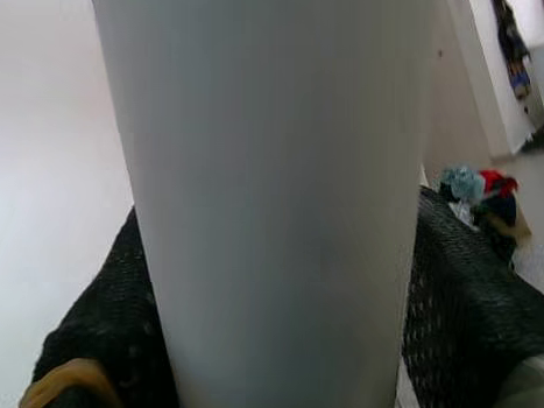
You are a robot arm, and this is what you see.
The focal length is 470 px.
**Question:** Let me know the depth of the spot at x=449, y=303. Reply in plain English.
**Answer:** The spot at x=449, y=303 has a depth from the camera of 6.6 cm.

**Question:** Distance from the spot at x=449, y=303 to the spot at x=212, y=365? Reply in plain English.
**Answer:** The real-world distance between the spot at x=212, y=365 and the spot at x=449, y=303 is approximately 3.3 cm.

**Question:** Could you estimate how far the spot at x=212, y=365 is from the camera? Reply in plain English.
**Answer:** From where the picture was taken, the spot at x=212, y=365 is about 5.8 cm away.

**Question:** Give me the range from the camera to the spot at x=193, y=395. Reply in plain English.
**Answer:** From the viewpoint of this photo, the spot at x=193, y=395 is 6.2 cm away.

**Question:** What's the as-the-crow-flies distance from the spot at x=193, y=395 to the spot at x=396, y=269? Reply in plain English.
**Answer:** The Euclidean distance from the spot at x=193, y=395 to the spot at x=396, y=269 measures 3.1 cm.

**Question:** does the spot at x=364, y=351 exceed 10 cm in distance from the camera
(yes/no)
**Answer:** no

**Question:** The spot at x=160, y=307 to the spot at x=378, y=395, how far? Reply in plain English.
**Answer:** The distance separating the spot at x=160, y=307 and the spot at x=378, y=395 is roughly 3.1 cm.

